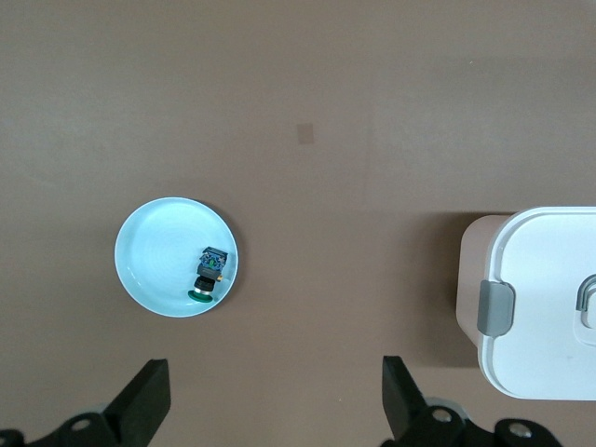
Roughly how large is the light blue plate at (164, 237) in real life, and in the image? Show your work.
True size ≈ 18.3 cm
Opposite edges: (115, 257), (237, 257)
Size in the image = 237 - 115 = 122 px
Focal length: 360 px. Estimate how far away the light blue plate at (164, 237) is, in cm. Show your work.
Depth = focal length * true size / size in the image = 360 * 18.3 / 122 = 54.0 cm
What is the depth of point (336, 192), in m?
0.549
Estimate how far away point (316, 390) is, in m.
0.594
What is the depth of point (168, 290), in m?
0.563
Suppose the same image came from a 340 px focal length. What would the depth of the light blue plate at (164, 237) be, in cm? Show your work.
Depth = focal length * true size / size in the image = 340 * 18.3 / 122 = 51.0 cm
